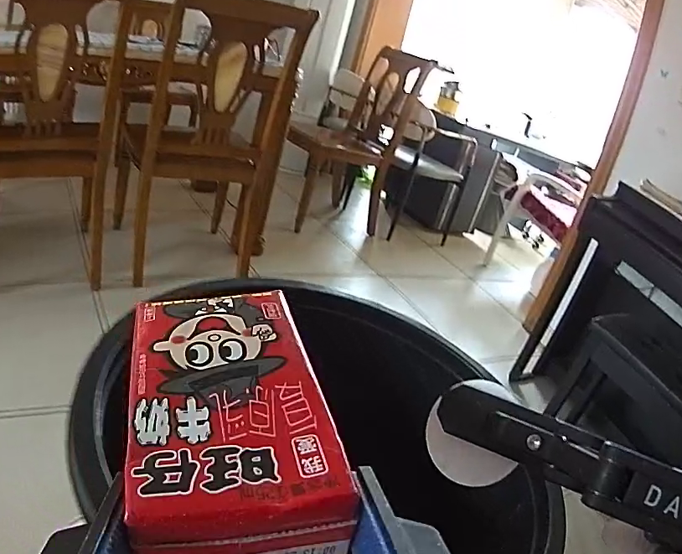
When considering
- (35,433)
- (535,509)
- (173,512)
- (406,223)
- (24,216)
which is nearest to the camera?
(173,512)

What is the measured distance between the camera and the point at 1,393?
106.8cm

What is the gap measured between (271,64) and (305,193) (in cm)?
103.2

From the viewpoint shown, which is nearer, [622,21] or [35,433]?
[35,433]

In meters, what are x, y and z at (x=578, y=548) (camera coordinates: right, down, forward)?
(0.751, 0.759, 1.279)

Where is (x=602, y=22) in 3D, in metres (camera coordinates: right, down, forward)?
(2.557, -2.459, 4.024)

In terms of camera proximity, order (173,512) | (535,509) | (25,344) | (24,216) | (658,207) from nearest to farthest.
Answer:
(173,512), (535,509), (25,344), (658,207), (24,216)

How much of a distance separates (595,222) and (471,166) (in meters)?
1.650

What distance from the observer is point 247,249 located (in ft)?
6.302

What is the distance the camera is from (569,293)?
2.013 metres

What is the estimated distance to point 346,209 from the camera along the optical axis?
3251 mm

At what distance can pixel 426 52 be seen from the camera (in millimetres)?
3927

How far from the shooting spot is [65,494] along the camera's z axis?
900 millimetres

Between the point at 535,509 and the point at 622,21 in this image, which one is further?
the point at 622,21

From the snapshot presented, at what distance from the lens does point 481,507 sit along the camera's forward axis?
31.9 cm

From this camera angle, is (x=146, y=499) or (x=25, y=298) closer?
(x=146, y=499)

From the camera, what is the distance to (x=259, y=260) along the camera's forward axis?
2.233 m

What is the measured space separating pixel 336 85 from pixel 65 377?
108.89 inches

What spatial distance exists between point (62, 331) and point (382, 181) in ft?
6.345

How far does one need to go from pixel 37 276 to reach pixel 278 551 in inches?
70.80

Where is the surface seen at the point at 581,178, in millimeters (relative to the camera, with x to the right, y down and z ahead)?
(2014, -859, 3930)

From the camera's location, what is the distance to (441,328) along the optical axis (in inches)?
88.60

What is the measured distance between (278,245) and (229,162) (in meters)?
0.725
